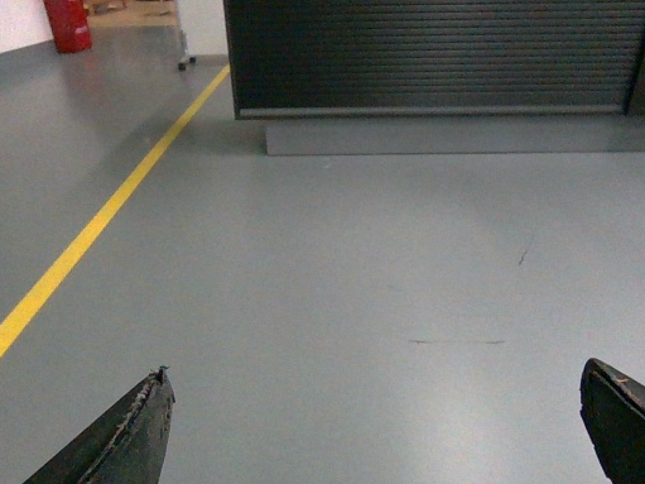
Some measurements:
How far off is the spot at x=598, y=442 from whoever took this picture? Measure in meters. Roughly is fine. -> The spot at x=598, y=442 lies at roughly 0.09 m from the camera.
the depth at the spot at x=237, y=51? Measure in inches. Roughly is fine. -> From the lens, the spot at x=237, y=51 is about 65 in away.
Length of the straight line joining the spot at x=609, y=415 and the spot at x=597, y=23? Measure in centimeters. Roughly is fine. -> The estimated distance from the spot at x=597, y=23 to the spot at x=609, y=415 is 187 cm.
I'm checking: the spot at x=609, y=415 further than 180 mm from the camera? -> no
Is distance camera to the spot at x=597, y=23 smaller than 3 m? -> yes
